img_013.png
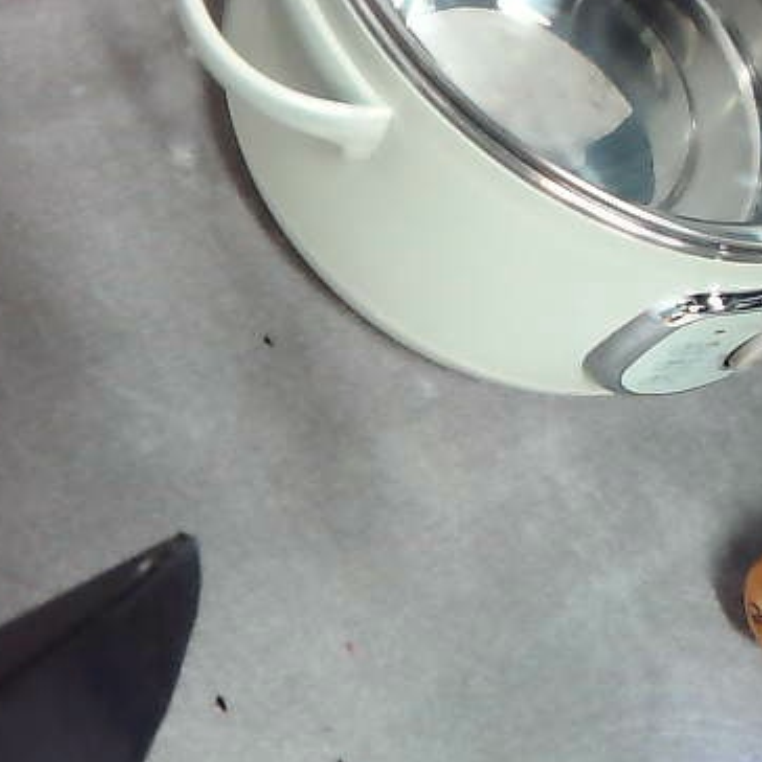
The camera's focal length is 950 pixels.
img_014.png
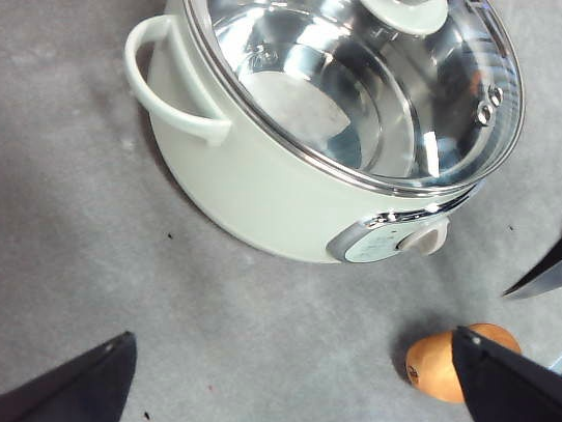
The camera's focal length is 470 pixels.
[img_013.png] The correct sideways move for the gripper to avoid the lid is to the left.
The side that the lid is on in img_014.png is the right.
